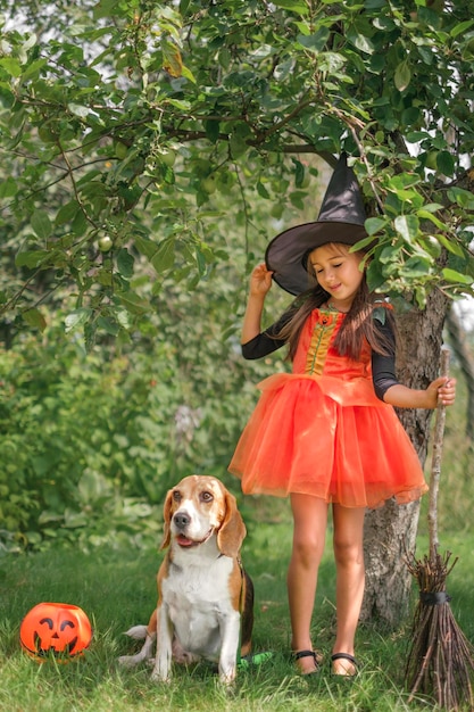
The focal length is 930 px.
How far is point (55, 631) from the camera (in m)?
3.02
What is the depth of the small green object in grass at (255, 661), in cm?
310.2
